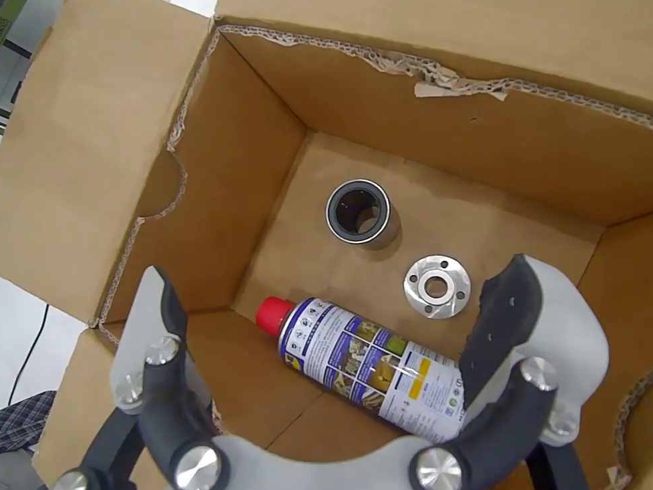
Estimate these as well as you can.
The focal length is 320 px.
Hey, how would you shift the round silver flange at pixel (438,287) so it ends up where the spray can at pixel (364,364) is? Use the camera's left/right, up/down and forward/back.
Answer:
Left: 71mm / down: 54mm / back: 46mm.
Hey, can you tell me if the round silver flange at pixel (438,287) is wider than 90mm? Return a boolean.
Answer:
False
